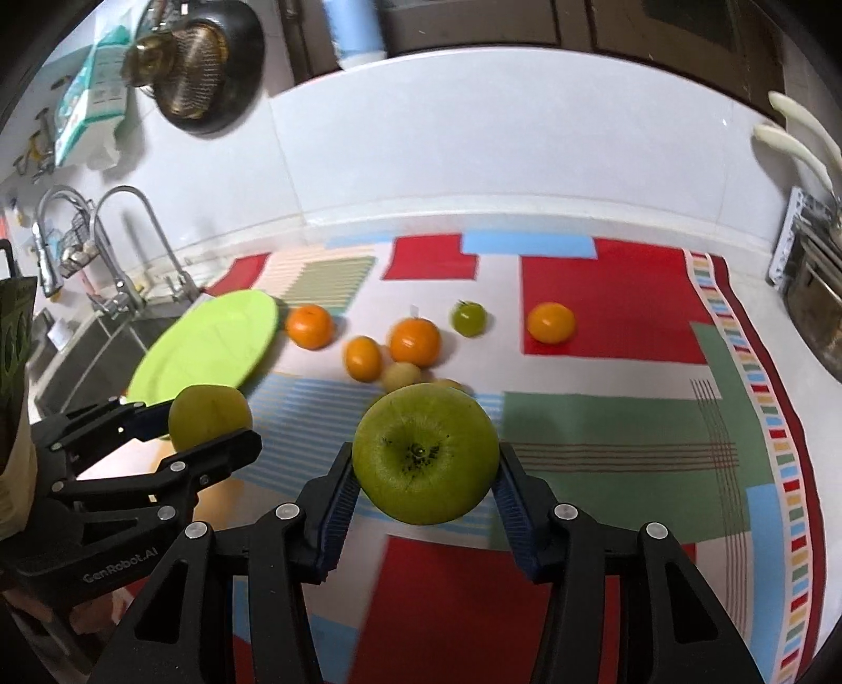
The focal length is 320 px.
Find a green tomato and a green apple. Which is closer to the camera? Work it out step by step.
Green tomato: pixel (469, 319), depth ≈ 25.3 cm
Green apple: pixel (425, 445), depth ≈ 9.3 cm
Comparison: 9.3 < 25.3
Closer: green apple
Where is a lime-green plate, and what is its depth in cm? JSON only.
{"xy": [220, 340], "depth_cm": 31.5}
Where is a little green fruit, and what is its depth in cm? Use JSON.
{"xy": [203, 412], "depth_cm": 12.7}
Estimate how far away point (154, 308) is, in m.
0.499
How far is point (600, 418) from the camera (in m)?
0.194
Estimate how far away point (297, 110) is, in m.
0.294
